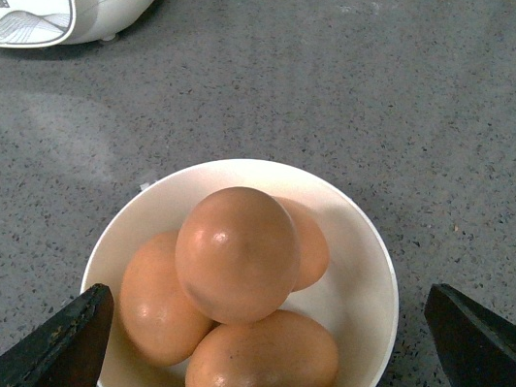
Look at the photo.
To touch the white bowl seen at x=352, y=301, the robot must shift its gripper 4.2 cm to the right, 4.2 cm down and 4.2 cm forward.
